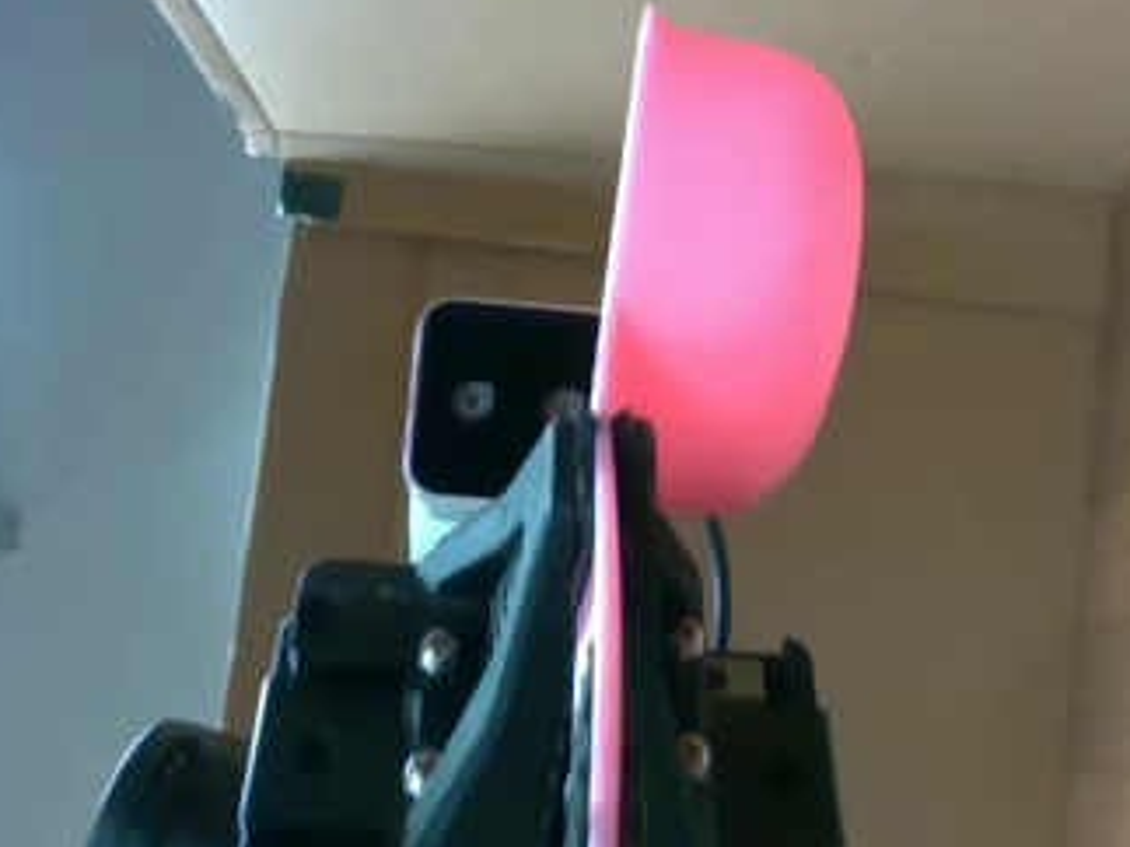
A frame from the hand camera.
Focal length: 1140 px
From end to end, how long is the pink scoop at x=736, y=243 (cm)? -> 6.5
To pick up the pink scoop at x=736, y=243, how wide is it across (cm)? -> 3.4
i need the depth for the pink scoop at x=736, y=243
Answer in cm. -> 14.8
